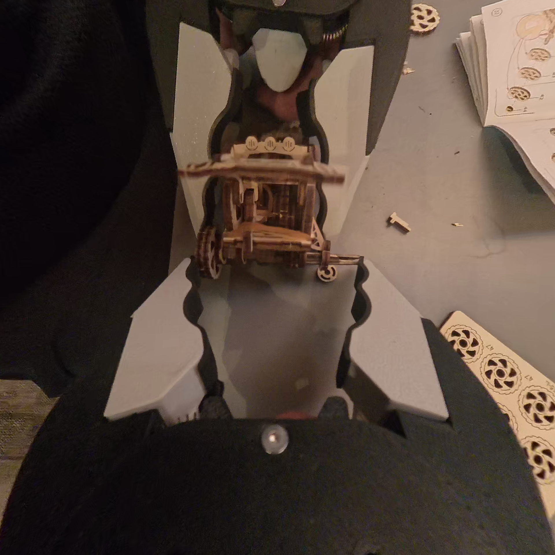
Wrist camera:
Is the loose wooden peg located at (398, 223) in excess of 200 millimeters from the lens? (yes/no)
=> No
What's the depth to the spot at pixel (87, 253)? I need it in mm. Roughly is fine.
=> Around 172 millimeters.
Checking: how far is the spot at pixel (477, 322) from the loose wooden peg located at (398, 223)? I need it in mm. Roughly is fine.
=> Roughly 79 millimeters in a straight line.
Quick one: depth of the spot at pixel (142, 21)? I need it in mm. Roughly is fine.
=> Maybe 185 millimeters.
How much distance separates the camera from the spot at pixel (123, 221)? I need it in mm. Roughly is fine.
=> It's roughly 175 millimeters from the lens.
